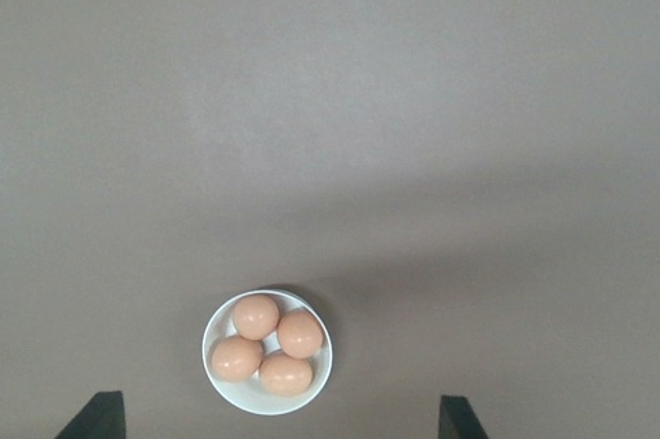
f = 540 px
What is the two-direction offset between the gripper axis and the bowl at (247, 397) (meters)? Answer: 0.057 m left, then 0.150 m down.
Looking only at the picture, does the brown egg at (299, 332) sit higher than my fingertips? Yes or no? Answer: Yes.
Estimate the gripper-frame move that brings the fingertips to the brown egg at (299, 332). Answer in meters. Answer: 0.007 m left, then 0.080 m down, then 0.301 m forward.
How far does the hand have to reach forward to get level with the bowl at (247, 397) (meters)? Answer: 0.321 m.
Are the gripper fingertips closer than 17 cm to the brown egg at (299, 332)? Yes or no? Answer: No
